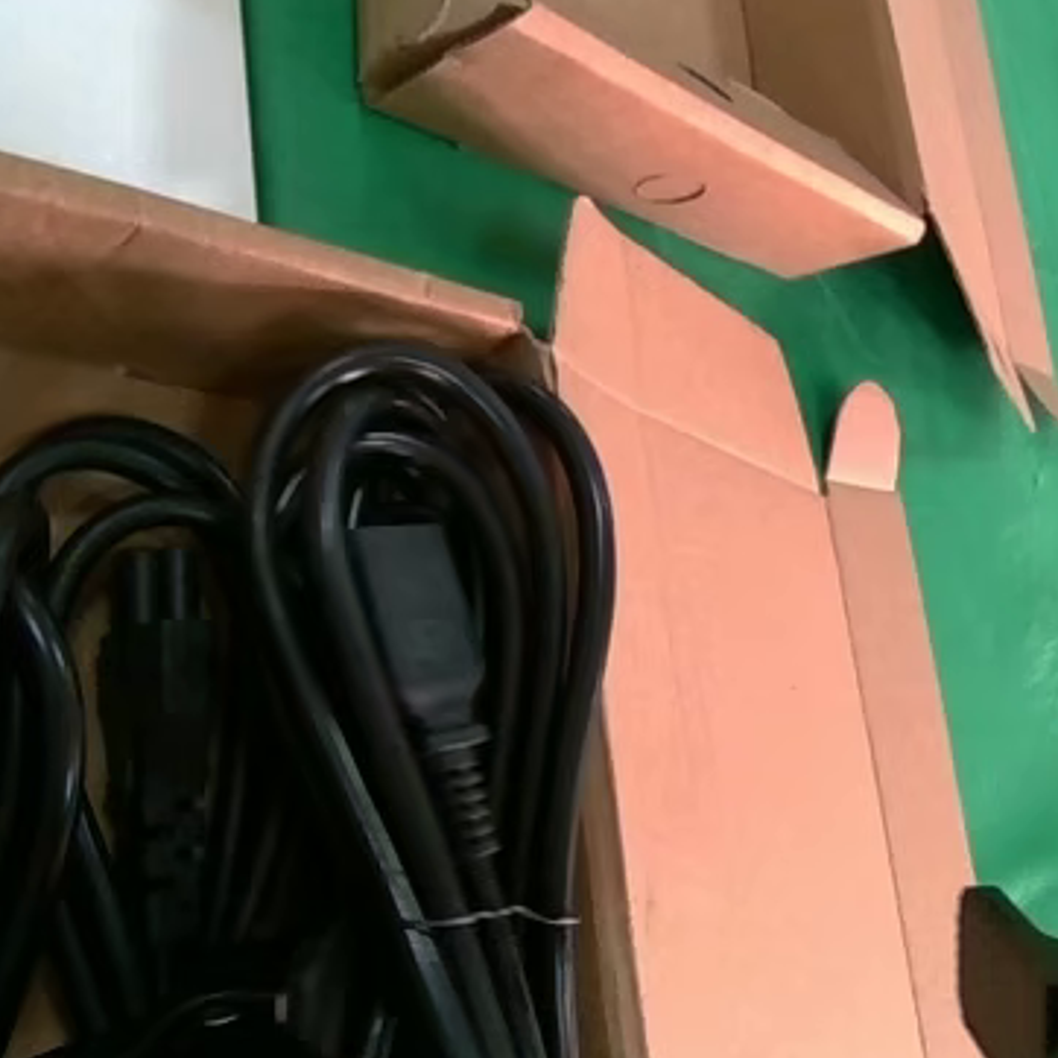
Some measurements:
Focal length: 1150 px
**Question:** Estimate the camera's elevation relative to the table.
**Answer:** 203 millimeters

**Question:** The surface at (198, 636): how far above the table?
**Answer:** 15 millimeters

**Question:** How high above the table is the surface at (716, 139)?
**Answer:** 50 millimeters

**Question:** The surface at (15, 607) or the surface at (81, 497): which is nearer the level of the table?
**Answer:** the surface at (81, 497)

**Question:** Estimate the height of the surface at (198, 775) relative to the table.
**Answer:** 15 millimeters

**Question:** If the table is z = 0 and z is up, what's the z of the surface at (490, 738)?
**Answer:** 52 millimeters

